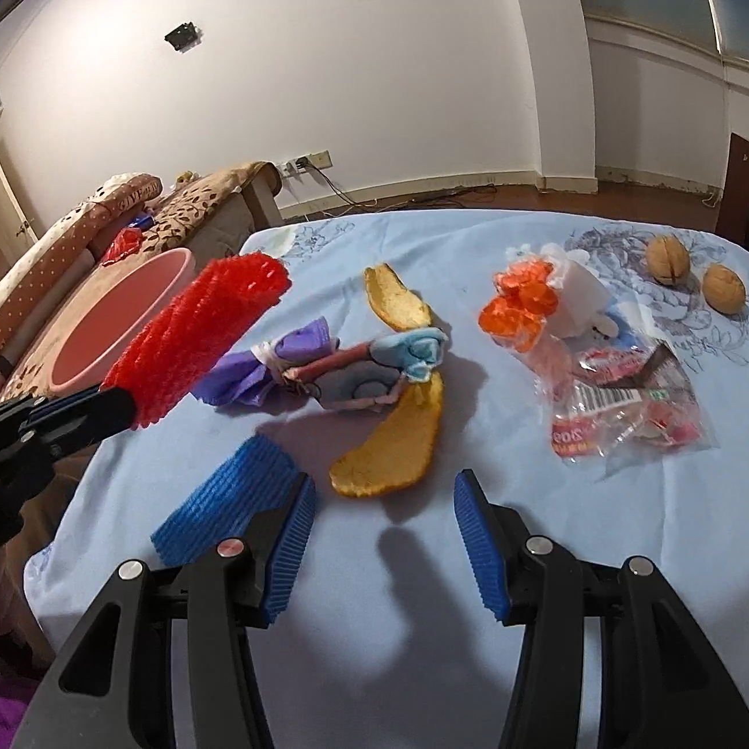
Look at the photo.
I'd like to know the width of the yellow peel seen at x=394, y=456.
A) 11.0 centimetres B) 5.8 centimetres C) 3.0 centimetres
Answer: C)
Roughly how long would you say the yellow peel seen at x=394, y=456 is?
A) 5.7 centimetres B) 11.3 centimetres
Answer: A)
